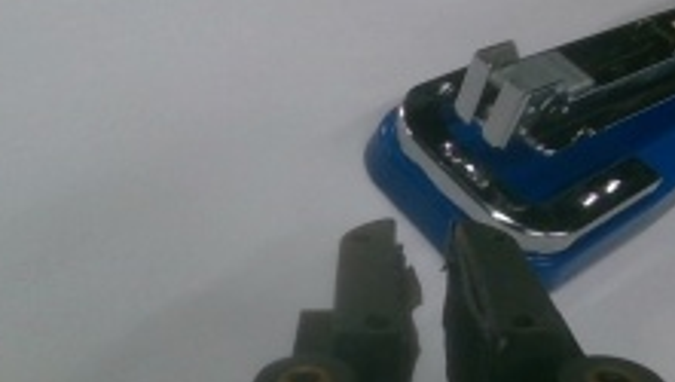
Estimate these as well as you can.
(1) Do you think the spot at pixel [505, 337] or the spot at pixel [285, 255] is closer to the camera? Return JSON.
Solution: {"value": "spot at pixel [505, 337]"}
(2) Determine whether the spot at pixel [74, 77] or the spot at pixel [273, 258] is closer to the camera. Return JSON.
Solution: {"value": "spot at pixel [273, 258]"}
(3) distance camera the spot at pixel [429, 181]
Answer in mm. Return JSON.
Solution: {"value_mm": 151}
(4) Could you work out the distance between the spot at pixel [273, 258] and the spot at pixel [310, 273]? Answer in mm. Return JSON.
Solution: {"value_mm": 9}
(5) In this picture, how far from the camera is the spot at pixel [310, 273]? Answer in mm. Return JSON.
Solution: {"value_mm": 141}
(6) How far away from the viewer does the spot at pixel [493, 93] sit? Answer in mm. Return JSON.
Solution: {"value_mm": 136}
